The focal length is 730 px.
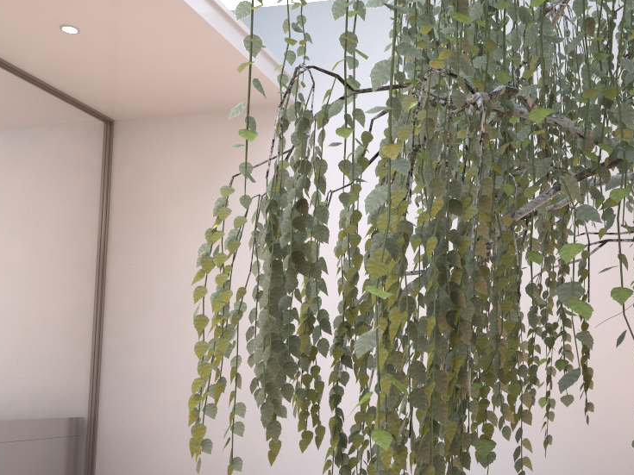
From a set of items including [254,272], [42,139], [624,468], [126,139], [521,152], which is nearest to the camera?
[254,272]

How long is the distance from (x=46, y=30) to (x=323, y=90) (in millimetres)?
1322

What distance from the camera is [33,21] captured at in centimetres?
363

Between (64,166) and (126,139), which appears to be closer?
(64,166)

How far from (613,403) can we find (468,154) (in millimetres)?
2762

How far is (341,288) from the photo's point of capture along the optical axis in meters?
1.24

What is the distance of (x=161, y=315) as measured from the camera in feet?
14.3

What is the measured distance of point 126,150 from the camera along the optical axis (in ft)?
15.3

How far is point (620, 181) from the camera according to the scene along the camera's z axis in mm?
934

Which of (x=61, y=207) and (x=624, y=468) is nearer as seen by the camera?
(x=624, y=468)

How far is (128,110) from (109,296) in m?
1.05

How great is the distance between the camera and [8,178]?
4.00 m

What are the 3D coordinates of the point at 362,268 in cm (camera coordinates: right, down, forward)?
(24, 17, 398)

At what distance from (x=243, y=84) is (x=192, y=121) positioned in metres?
0.56

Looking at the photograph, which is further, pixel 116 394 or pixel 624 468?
pixel 116 394

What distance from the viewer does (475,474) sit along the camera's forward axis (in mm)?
3519

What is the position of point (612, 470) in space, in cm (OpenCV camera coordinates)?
(143, 114, 326)

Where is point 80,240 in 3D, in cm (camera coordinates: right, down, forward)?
(-123, 4, 441)

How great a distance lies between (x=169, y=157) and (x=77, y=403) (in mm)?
1434

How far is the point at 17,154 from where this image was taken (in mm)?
4071

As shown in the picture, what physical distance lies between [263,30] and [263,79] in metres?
0.60

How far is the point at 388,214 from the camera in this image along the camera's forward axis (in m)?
0.77

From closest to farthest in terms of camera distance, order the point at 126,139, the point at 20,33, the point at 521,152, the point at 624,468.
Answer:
1. the point at 521,152
2. the point at 624,468
3. the point at 20,33
4. the point at 126,139
